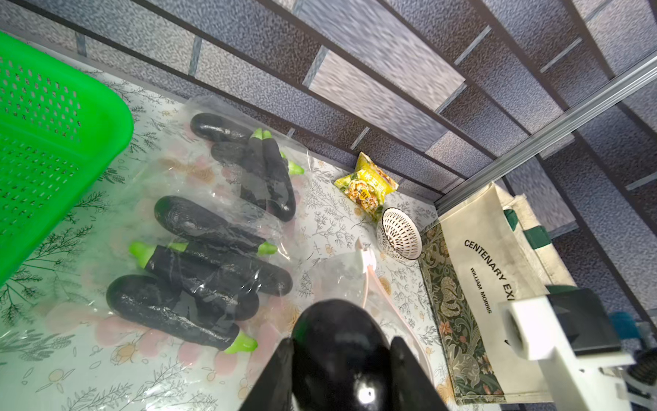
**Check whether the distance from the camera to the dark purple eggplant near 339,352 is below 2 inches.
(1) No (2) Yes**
(1) No

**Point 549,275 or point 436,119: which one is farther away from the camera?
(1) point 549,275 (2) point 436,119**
(2) point 436,119

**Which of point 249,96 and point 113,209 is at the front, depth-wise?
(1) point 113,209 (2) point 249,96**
(1) point 113,209

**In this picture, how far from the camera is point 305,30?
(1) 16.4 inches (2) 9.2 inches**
(1) 16.4 inches

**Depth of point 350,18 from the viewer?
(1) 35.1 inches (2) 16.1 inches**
(2) 16.1 inches

